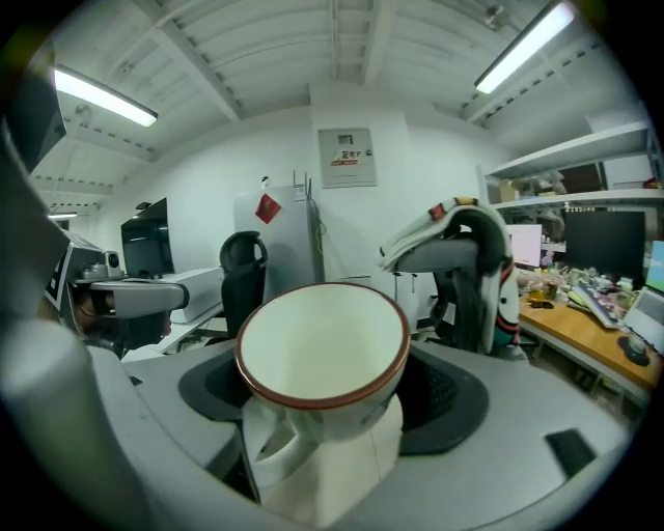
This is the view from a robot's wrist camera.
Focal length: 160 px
Does the surface at (267, 185) lie farther from the camera than the surface at (326, 195)? Return a boolean. false
Does the surface at (354, 129) lie farther from the camera than the surface at (236, 142)? Return a boolean. false
Does the surface at (350, 179) lie farther from the camera than the surface at (204, 159)? Return a boolean. false
Estimate the camera's range to the surface at (299, 276). 1.02 meters
